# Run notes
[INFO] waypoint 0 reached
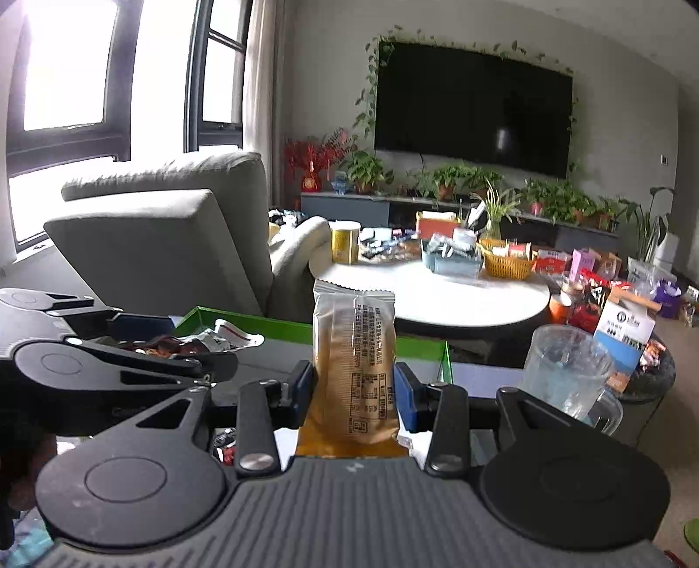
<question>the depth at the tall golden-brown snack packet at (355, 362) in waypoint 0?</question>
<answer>Approx. 0.14 m.</answer>
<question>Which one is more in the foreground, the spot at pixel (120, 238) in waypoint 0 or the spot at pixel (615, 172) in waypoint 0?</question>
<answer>The spot at pixel (120, 238) in waypoint 0.</answer>
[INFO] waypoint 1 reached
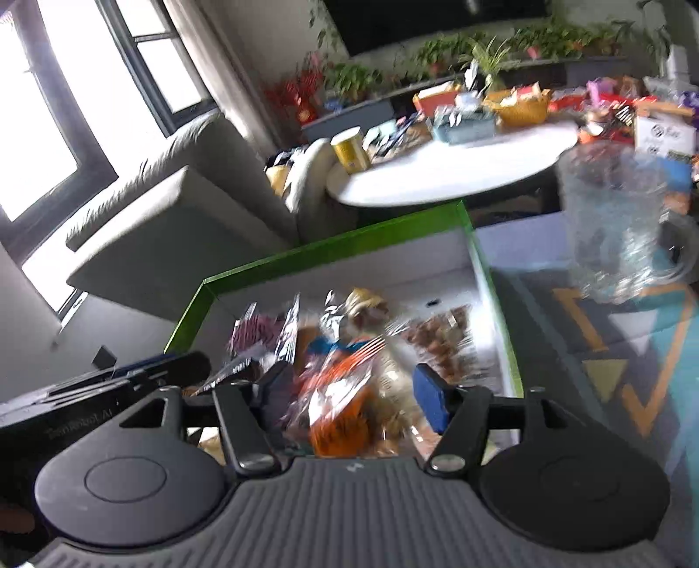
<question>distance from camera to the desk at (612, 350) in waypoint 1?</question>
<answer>Approx. 0.17 m.</answer>
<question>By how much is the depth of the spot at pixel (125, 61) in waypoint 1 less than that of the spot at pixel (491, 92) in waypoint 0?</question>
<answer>0.78 m.</answer>
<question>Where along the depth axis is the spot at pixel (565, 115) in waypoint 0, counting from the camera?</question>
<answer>Approx. 1.87 m.</answer>
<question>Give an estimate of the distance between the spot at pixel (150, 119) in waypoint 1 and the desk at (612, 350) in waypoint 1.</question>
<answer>Approx. 2.10 m.</answer>
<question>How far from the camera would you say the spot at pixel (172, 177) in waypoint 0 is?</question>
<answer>Approx. 0.54 m.</answer>
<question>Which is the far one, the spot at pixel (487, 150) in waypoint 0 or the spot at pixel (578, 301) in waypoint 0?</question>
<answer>The spot at pixel (487, 150) in waypoint 0.</answer>
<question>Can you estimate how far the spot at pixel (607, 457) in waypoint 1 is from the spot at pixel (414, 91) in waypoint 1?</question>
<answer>Approx. 2.30 m.</answer>
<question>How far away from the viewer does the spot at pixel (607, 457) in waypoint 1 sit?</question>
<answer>Approx. 0.05 m.</answer>
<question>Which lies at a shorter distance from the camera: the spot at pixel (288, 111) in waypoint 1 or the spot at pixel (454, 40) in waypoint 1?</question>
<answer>The spot at pixel (454, 40) in waypoint 1.</answer>
